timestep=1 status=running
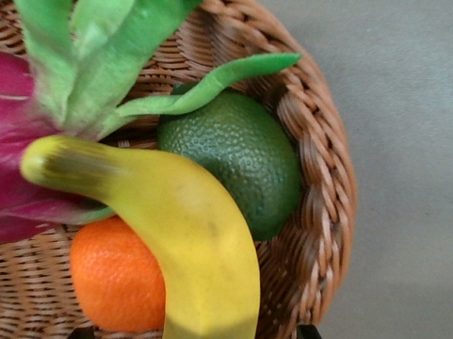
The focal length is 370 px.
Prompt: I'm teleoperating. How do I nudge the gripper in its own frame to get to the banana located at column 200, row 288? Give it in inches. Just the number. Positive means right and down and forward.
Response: 0.1, -1.3, -1.2

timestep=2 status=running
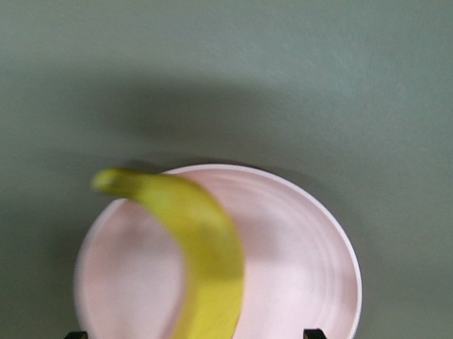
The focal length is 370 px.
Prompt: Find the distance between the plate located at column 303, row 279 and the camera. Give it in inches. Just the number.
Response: 10.5

